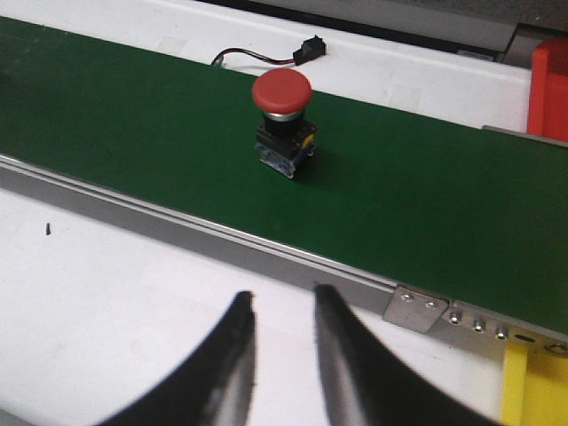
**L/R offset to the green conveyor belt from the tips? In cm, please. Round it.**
right by 12

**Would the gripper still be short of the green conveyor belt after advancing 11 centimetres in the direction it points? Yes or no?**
Yes

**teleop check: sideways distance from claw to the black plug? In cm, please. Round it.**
right by 3

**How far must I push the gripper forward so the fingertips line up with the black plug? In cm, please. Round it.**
42

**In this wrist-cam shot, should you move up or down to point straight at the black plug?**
up

